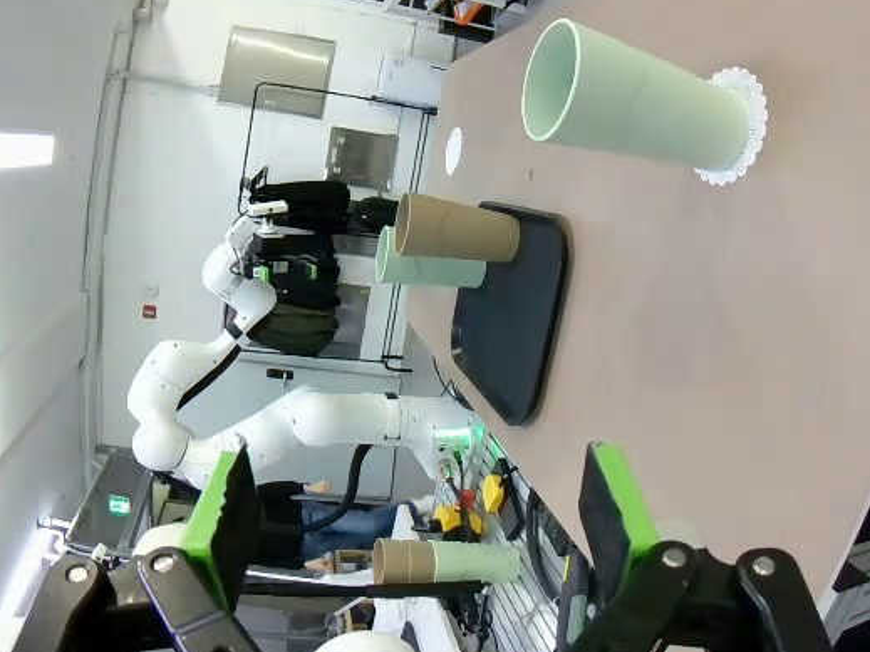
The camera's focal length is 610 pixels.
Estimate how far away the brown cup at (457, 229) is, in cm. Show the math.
Physical span: about 7.0 cm
Opposite edges: (455, 257), (459, 204)
Span in the image = sqrt((459 - 455)^2 + (257 - 204)^2) = 53 px
Distance from the camera = focal length * physical span / span in the image = 610 * 7.0 / 53 = 80.6 cm
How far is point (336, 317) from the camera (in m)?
4.705
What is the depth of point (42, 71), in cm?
270.7
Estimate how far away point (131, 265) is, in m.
4.393
